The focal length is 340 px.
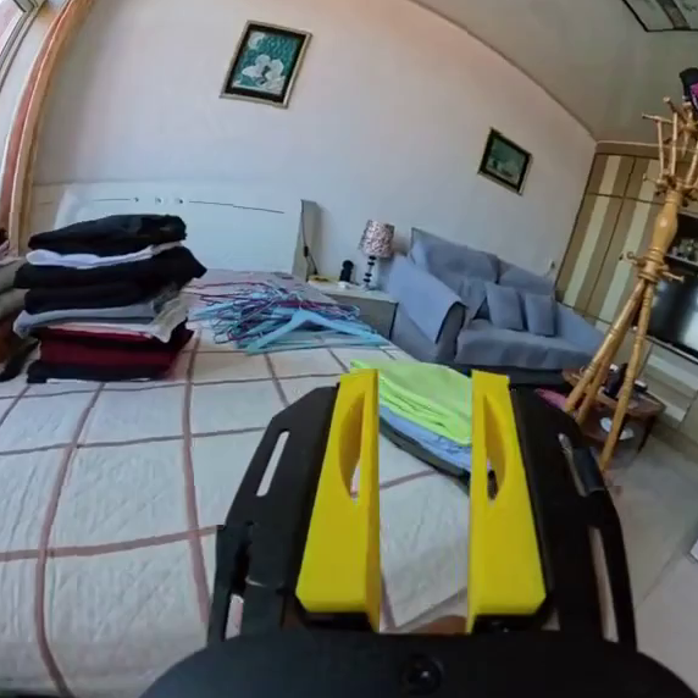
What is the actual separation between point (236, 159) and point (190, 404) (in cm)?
188.3

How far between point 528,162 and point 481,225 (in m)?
0.801

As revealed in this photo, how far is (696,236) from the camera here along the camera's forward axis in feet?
6.641

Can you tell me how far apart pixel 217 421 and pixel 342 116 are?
7.282 ft

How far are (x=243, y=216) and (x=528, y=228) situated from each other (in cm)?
238.5

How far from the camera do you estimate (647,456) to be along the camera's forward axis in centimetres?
167.8

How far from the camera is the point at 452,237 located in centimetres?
254.4

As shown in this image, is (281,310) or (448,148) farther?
(448,148)

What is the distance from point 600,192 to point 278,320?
355.6 centimetres

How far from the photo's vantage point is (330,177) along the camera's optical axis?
2.129 m

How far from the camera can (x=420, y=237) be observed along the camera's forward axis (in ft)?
7.447

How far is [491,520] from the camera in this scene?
0.063 metres

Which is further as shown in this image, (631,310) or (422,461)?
(631,310)

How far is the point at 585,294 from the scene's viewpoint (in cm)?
281.9

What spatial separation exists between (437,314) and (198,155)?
1665 mm

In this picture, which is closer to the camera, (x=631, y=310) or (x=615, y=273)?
(x=631, y=310)

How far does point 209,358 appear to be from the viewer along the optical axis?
28.45 inches

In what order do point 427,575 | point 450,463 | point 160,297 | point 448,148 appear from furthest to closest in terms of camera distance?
1. point 448,148
2. point 160,297
3. point 450,463
4. point 427,575

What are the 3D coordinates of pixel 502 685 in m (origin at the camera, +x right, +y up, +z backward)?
(0.020, -0.049, -0.030)

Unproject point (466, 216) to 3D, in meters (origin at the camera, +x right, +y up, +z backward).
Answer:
(0.876, 1.081, -2.538)

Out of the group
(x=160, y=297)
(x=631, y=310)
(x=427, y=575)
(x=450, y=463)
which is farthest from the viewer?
(x=631, y=310)

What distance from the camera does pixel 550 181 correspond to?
269.8 centimetres

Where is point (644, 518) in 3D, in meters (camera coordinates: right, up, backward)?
(1.411, -0.773, -1.079)
